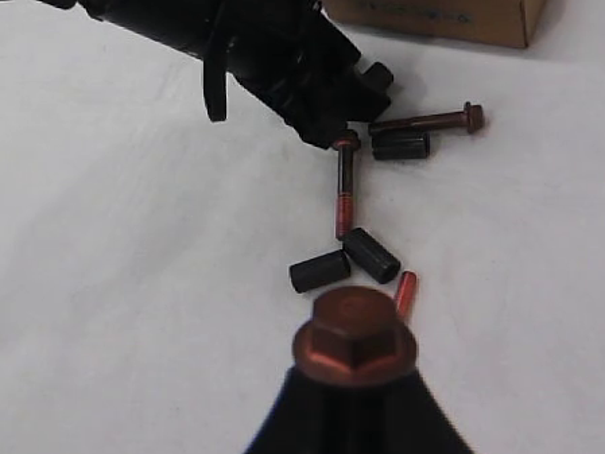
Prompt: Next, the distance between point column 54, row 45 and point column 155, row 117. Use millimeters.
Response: 147

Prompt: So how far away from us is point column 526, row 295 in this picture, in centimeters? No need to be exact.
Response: 36

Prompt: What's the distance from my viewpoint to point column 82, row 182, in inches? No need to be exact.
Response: 20

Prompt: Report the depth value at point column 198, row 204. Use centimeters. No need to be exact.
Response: 46

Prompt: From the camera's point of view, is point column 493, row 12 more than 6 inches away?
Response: yep

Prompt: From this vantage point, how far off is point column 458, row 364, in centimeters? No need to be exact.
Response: 36

